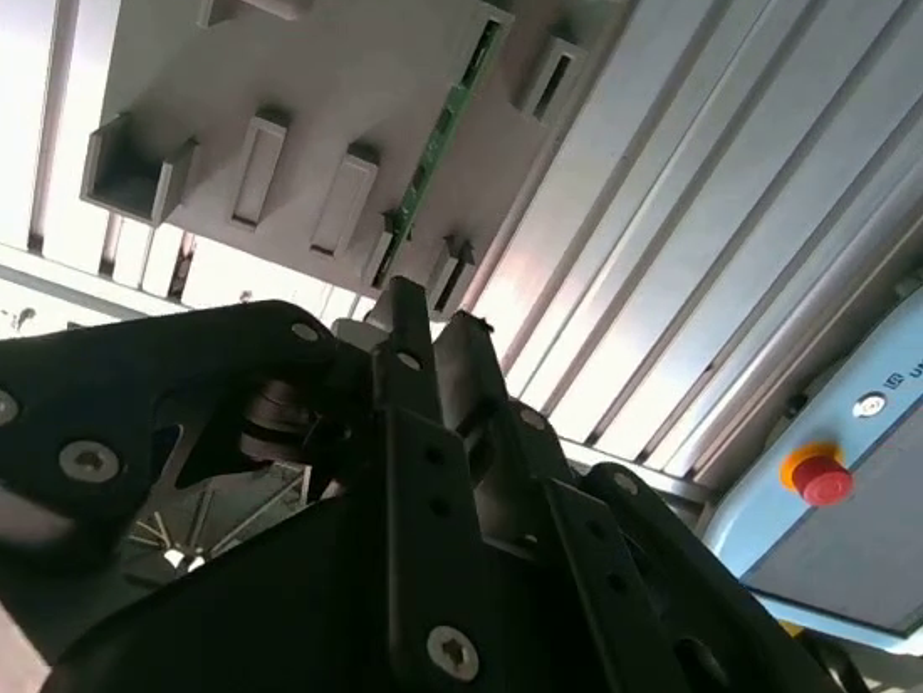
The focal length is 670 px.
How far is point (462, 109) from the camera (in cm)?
29.9
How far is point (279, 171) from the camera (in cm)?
33.7
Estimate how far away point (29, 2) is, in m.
0.30
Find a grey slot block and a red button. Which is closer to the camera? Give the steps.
Grey slot block: at (349, 190), depth ≈ 33.3 cm
Red button: at (819, 479), depth ≈ 37.9 cm
Comparison: 33.3 < 37.9
Closer: grey slot block
